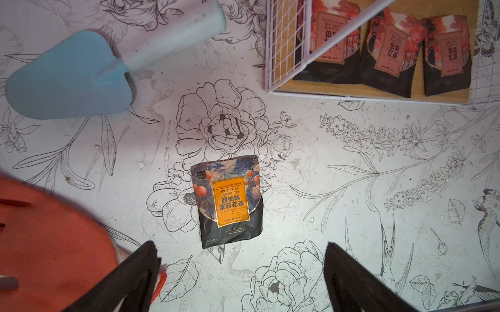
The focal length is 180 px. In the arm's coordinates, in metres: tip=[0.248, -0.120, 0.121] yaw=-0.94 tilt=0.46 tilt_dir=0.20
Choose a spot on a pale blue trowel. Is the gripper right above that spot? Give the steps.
Pale blue trowel: pixel (73, 82)
Going straight down, the gripper lands at: (223, 196)
Gap right in the image ≈ -0.139 m
Gap up in the image ≈ 0.109 m
Image right, in the arm's axes = (cos(yaw), sin(yaw)) = (cos(-0.94), sin(-0.94)) = (0.590, -0.808)
Image up, in the arm's axes = (-sin(yaw), cos(yaw)) = (0.808, 0.590)
Move = gap right × image right + gap up × image up = -0.139 × (0.590, -0.808) + 0.109 × (0.808, 0.590) = (0.006, 0.177) m
New position = tip + move = (0.248, -0.120) + (0.006, 0.177) = (0.254, 0.057) m
Distance to move = √(0.006² + 0.177²) = 0.177 m
Lined up (within 0.02 m)? 0.177 ≥ 0.02, so no
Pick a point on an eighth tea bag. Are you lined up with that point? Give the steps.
Eighth tea bag: pixel (448, 60)
Going straight down, the gripper lands at: (223, 196)
Gap right in the image ≈ 0.290 m
Gap up in the image ≈ 0.156 m
Image right, in the arm's axes = (cos(yaw), sin(yaw)) = (cos(-0.94), sin(-0.94)) = (0.590, -0.808)
Image up, in the arm's axes = (-sin(yaw), cos(yaw)) = (0.808, 0.590)
Move = gap right × image right + gap up × image up = 0.290 × (0.590, -0.808) + 0.156 × (0.808, 0.590) = (0.297, -0.142) m
New position = tip + move = (0.248, -0.120) + (0.297, -0.142) = (0.545, -0.262) m
Distance to move = √(0.297² + (-0.142)²) = 0.329 m
Lined up (within 0.02 m)? 0.329 ≥ 0.02, so no
